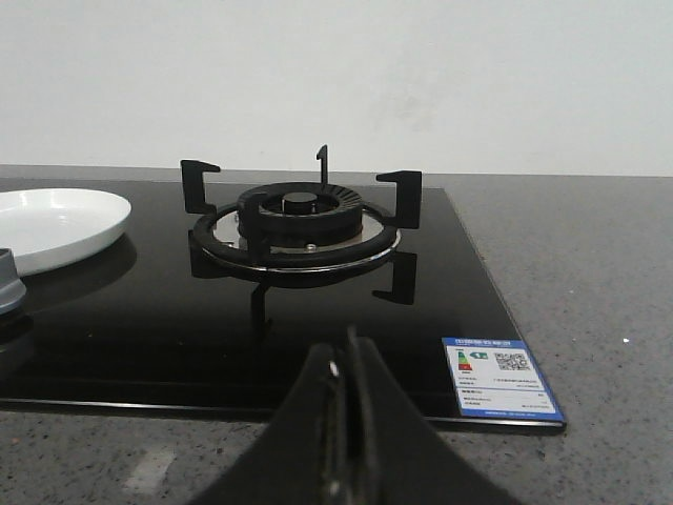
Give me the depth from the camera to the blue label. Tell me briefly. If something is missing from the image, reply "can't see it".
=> I'd say 26.7 cm.
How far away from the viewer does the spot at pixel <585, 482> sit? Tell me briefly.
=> Roughly 21.3 cm from the viewpoint.
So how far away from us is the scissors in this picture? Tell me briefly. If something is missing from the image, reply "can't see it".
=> can't see it
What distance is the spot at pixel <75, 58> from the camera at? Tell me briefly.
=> It's roughly 68.9 cm from the lens.
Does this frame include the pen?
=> no
